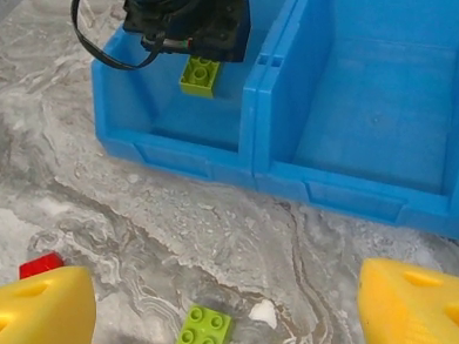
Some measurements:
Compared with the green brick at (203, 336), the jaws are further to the right in the image.
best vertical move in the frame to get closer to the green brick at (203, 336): down
